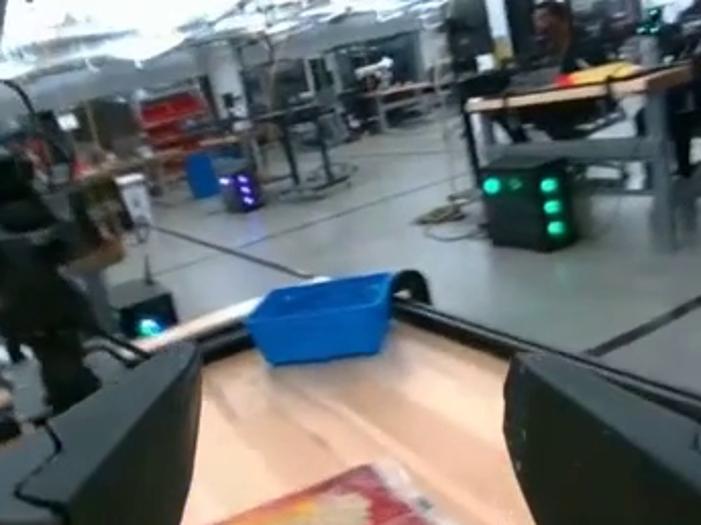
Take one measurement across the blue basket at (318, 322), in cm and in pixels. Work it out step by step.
Real span ≈ 15.2 cm
Edges: (249, 330), (389, 311)
Span in the image = √((389 - 249)² + (330 - 311)²) = 141 px
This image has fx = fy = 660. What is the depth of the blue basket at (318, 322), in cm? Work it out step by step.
Distance = focal length × real span / span in the image = 660 × 15.2 / 141 = 71.1 cm
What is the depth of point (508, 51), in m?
3.759
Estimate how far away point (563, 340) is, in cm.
252.4
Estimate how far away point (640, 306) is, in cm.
264.5
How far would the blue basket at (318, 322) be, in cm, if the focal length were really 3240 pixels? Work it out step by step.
Distance = focal length × real span / span in the image = 3240 × 15.2 / 141 = 349.3 cm
